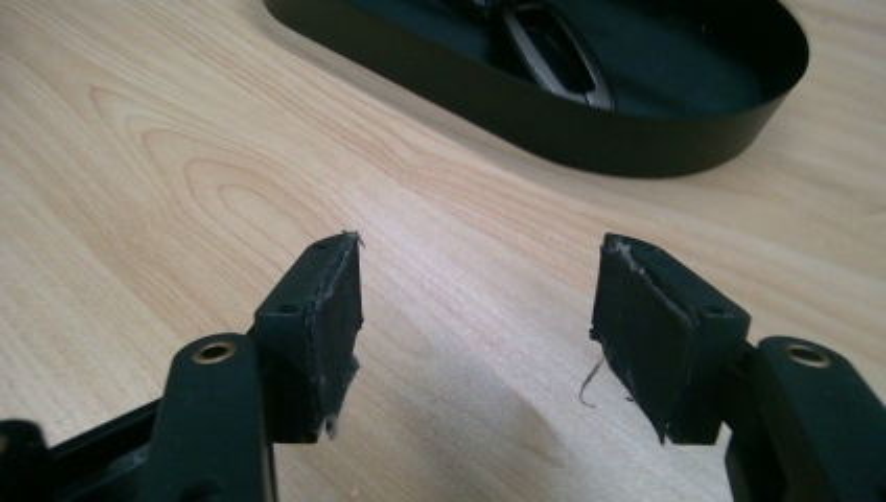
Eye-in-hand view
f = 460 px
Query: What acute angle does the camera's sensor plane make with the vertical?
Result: about 53 deg
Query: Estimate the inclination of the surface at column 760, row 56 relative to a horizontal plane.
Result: about 86 deg
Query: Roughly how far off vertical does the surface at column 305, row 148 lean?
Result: about 90 deg
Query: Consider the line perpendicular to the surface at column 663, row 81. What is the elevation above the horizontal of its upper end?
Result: about 89 deg
